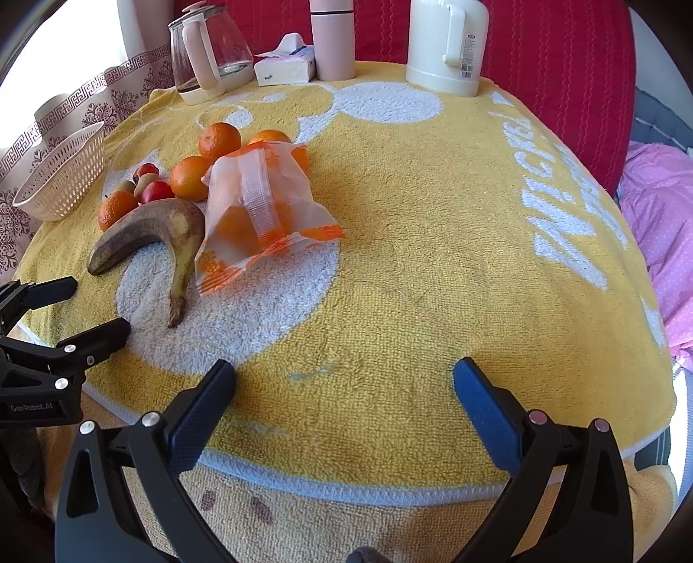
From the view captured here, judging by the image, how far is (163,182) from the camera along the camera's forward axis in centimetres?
16.2

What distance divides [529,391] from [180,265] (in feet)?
0.634

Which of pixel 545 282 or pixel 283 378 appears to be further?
pixel 545 282

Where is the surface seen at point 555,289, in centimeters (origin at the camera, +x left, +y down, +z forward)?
(-12.9, 0.2, 12.5)

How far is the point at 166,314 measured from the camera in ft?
0.405

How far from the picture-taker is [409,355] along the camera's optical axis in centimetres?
11.1

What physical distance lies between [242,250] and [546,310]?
6.56 inches

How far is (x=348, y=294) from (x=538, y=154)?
269 millimetres

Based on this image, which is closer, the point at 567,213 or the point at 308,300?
the point at 308,300

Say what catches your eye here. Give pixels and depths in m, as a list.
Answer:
- bag (259, 208): 0.115 m

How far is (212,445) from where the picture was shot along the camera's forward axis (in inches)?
3.45

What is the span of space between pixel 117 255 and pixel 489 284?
246 millimetres

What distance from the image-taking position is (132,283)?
13.6cm

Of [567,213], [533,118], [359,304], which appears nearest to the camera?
[359,304]

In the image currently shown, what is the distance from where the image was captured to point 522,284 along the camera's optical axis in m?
0.128

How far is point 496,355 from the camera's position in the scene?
0.108 meters

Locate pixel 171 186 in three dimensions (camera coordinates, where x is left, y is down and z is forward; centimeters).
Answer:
(13.2, -7.6, 16.2)

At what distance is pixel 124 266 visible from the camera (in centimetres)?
14.6
